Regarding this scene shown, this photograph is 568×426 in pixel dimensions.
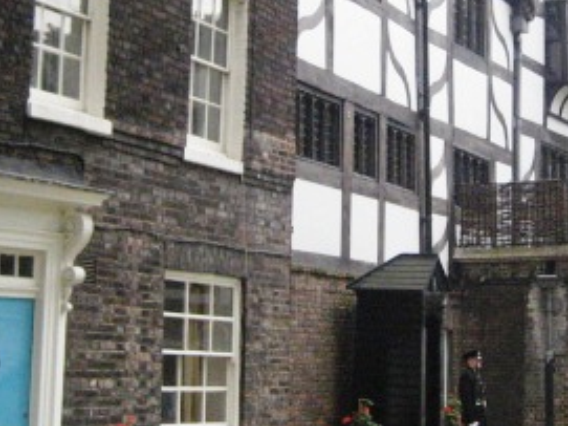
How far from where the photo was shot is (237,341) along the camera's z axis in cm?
1390

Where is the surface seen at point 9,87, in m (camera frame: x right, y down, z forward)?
(-2.12, -0.97, 10.90)

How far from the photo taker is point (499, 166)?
1050 inches

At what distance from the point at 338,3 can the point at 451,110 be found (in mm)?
4691

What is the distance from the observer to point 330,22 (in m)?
20.4

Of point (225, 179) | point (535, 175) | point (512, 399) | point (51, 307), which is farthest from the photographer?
point (535, 175)

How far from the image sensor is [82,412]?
1164cm

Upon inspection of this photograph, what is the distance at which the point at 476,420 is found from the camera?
19.5m

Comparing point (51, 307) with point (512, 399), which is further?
point (512, 399)

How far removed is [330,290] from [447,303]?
4.52 metres

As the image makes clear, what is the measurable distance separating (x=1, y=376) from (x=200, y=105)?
12.7ft

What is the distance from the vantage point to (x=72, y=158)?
11.5 metres

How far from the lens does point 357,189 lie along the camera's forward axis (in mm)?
21142

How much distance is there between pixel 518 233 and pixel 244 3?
458 inches

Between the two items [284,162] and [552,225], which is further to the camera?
[552,225]

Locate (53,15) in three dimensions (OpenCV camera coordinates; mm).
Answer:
(-1915, -1636, 11672)

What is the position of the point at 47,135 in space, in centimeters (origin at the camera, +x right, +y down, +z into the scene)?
(-189, -62, 1129)

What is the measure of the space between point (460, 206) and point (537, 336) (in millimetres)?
2707

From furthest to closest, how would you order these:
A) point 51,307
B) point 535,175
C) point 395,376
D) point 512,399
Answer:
point 535,175 → point 512,399 → point 395,376 → point 51,307

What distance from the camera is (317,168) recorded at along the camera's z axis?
20.0 meters

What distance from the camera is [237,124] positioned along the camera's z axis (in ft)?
46.0

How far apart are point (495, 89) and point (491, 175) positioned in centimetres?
175
